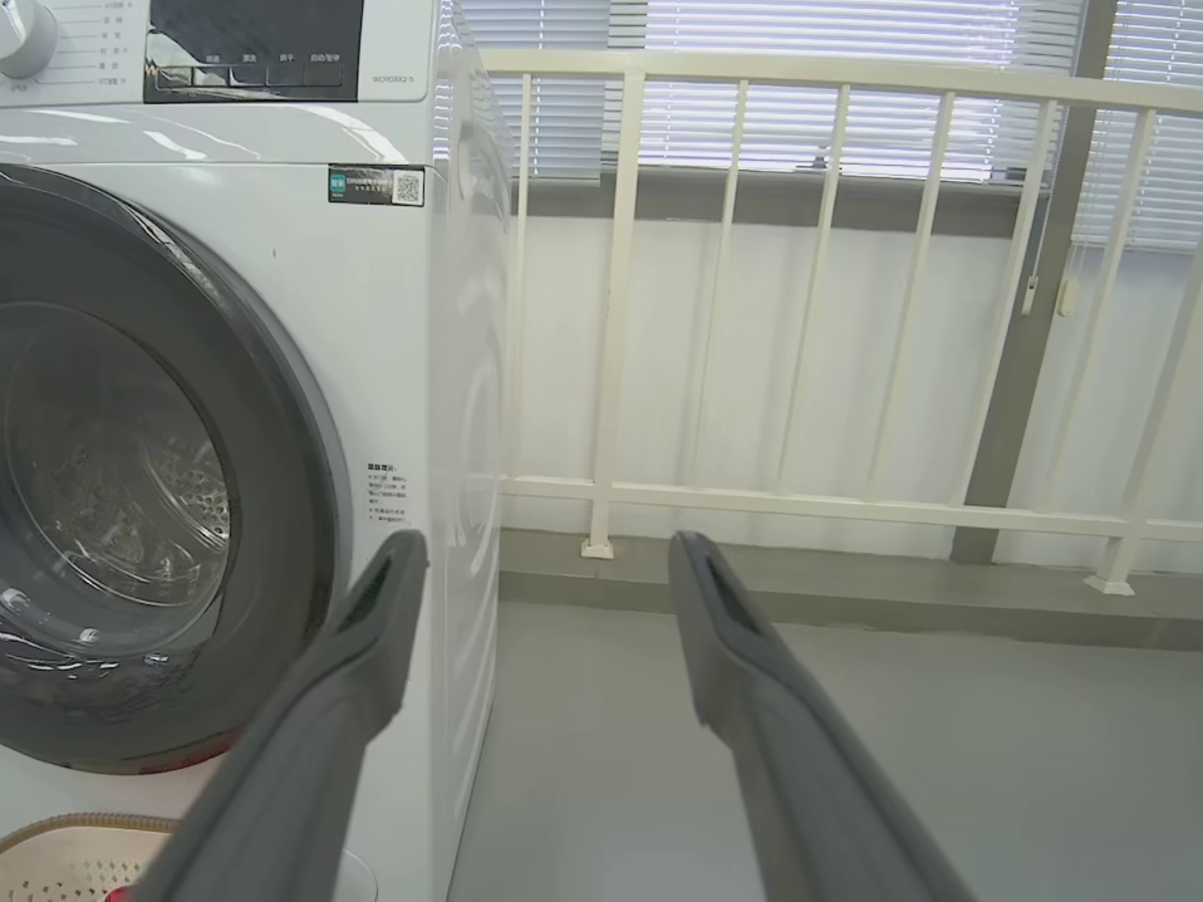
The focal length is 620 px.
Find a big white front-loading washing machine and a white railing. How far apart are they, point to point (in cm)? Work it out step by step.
Big white front-loading washing machine: pixel (118, 219), depth ≈ 39.4 cm
White railing: pixel (637, 68), depth ≈ 106.0 cm
Difference across the image ≈ 73.2 cm
Depth difference = 106.0 - 39.4 = 66.6 cm
Total distance = √(difference across the image² + depth difference²) = √(73.2² + 66.6²) = 99.0 cm
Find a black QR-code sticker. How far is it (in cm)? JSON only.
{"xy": [408, 177], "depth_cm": 41.6}
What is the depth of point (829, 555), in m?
1.54
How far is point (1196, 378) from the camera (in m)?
1.27
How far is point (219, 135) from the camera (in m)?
0.42
